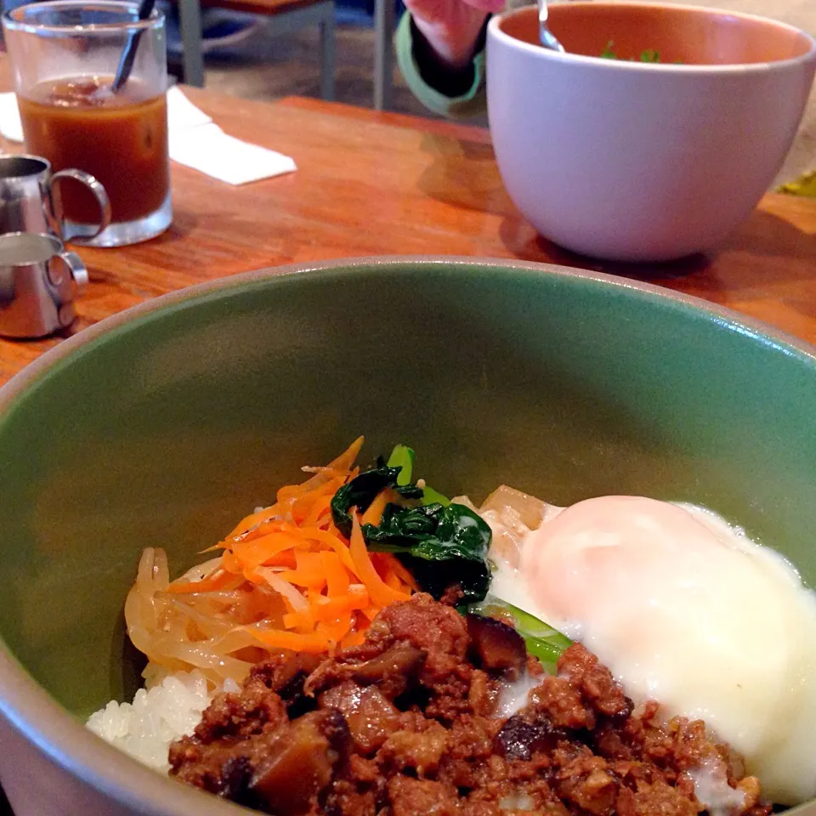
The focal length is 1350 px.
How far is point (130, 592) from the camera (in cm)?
42.9
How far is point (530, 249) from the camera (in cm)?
61.5
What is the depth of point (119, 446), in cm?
42.2
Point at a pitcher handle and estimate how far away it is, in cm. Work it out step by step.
Pixel: (97, 195)
Edges: (75, 167), (101, 230)
Size in the image = √((101 - 75)² + (230 - 167)²) = 68 px
Actual size ≈ 3.0 cm
Depth = focal length × actual size / size in the image = 1350 × 3.0 / 68 = 59.6 cm
